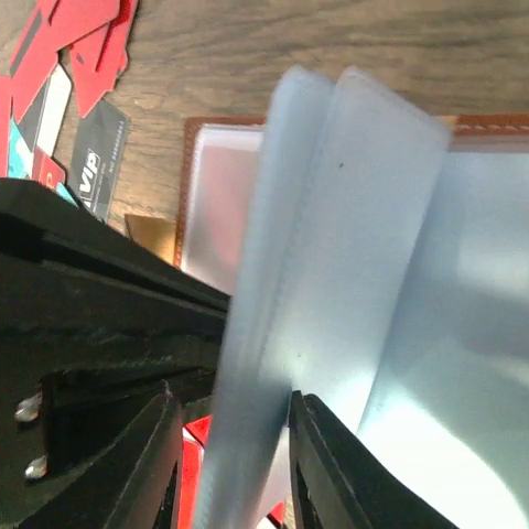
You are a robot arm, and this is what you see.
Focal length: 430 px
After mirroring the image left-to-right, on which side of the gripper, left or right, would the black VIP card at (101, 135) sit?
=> right
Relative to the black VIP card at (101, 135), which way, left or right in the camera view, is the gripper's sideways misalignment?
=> right
